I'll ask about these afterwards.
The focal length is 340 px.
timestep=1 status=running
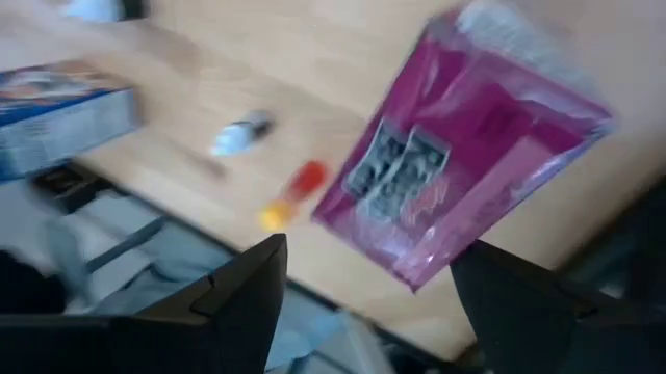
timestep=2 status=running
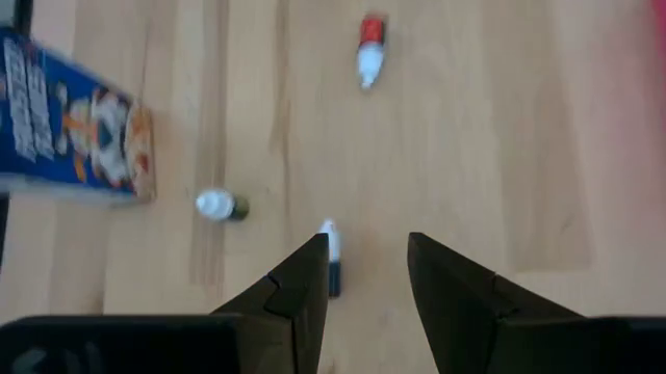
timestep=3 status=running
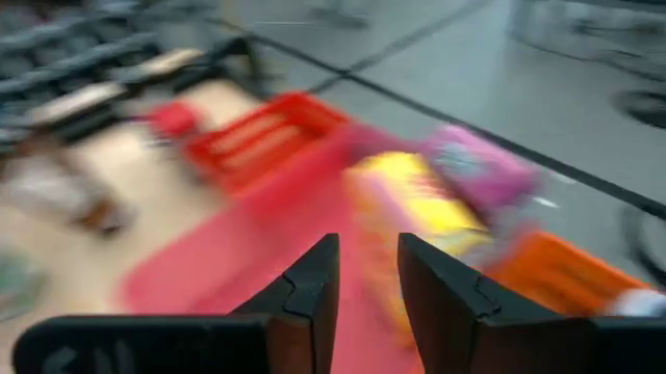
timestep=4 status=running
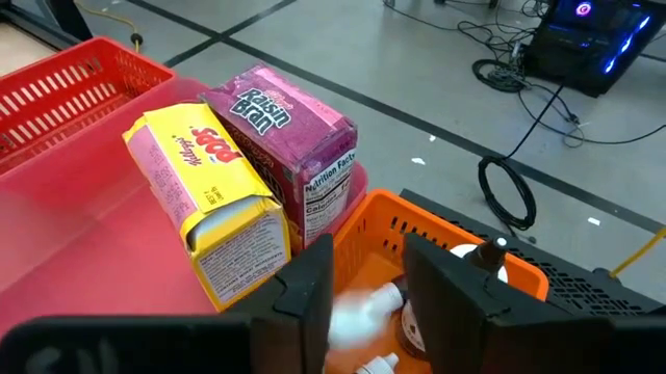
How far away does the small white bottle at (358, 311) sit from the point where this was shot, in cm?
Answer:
about 21.5 cm
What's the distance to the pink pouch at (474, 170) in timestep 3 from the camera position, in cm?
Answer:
about 19.1 cm
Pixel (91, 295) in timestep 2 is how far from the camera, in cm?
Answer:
about 24.7 cm
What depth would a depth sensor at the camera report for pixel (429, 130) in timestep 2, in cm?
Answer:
about 22.9 cm
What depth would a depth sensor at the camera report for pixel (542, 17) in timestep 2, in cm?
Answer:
about 22.9 cm
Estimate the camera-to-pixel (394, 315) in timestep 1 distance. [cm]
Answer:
about 30.9 cm
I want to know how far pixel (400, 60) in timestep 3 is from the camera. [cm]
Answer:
about 232.0 cm
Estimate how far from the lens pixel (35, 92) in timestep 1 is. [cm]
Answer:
about 23.8 cm
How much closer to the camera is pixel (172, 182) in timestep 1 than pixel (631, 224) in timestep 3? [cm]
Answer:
88.9 cm
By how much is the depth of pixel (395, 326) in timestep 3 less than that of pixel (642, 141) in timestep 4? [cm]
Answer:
138.7 cm
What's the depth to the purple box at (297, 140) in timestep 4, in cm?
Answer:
about 14.6 cm
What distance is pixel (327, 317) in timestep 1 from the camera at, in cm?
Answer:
about 34.2 cm
